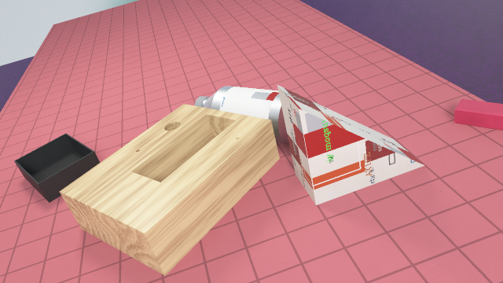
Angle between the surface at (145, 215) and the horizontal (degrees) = 0
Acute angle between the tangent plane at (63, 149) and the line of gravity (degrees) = 1
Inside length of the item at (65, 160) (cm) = 10.3
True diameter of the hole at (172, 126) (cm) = 2.2
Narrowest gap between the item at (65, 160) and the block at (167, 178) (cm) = 8.3
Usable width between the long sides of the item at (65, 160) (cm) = 8.1
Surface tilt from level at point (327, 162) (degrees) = 90
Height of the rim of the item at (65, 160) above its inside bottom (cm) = 3.1
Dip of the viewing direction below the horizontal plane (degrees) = 32
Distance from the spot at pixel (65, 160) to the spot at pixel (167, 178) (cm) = 29.1
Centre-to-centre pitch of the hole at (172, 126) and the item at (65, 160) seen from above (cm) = 19.8
